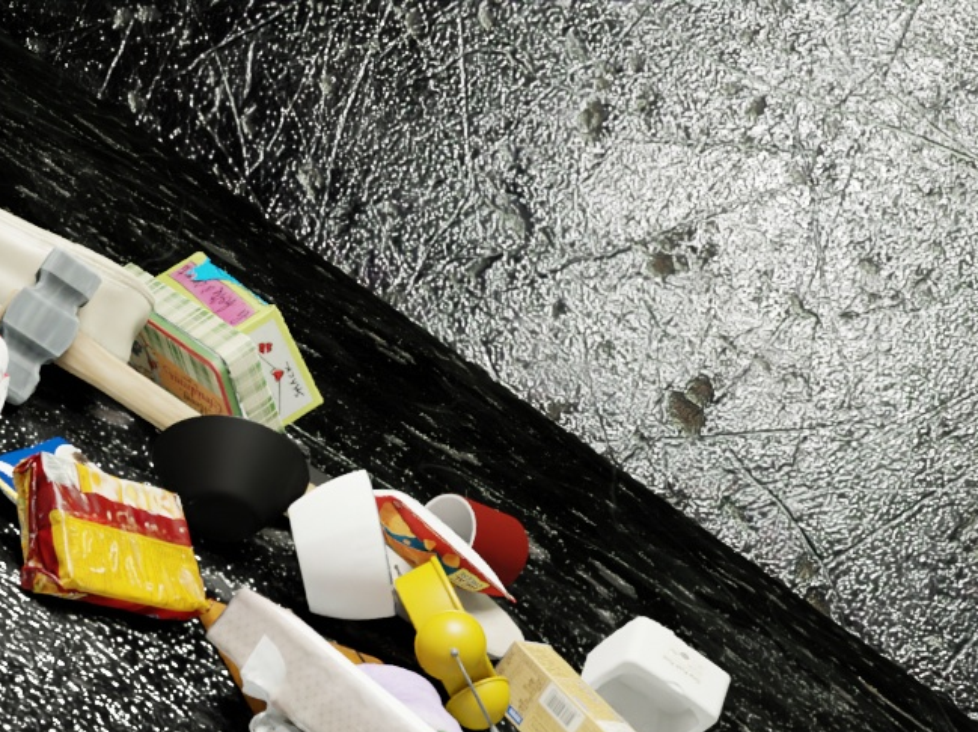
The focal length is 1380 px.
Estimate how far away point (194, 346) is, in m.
1.208
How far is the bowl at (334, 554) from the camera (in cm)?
105.9
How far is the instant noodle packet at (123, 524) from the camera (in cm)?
86.6
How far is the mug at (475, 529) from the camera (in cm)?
127.5
